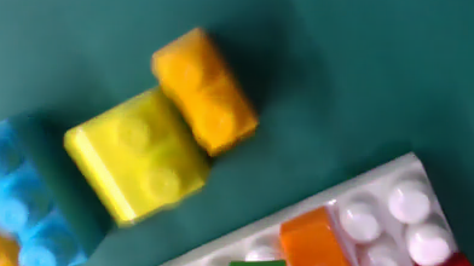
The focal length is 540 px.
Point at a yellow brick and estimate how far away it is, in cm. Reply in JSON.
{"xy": [140, 160], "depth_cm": 31.4}
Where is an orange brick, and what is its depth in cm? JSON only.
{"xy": [317, 261], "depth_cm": 32.5}
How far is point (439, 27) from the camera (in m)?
0.334
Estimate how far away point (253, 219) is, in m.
0.368
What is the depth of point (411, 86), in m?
0.343
